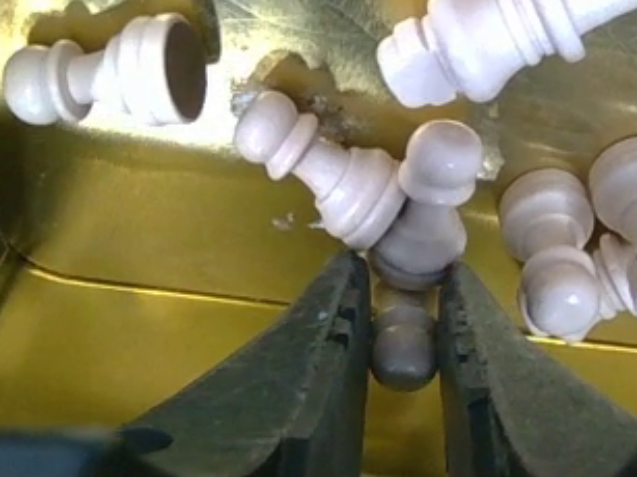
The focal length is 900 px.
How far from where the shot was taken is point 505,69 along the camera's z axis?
0.379 ft

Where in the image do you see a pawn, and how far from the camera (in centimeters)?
[399, 341], 13.2 centimeters

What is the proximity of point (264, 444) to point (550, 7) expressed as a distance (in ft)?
0.220

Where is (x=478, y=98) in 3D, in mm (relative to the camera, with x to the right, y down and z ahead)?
(22, -19, 118)

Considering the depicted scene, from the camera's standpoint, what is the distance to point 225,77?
0.139 m

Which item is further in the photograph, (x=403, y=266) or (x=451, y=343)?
(x=403, y=266)

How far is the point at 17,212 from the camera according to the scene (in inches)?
6.26

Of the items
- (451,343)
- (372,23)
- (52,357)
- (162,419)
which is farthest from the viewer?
(52,357)

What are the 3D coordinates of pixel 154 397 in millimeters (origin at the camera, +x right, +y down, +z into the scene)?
(-26, 25, 149)

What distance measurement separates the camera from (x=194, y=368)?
0.156 meters

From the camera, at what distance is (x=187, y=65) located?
5.09 inches

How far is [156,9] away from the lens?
13.3cm

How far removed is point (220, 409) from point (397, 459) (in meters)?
0.062

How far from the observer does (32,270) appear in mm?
166

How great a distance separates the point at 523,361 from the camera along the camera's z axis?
0.311ft

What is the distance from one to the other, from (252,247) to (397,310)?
0.035 m

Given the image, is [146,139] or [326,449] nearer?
[326,449]

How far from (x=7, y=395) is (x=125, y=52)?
2.25 inches
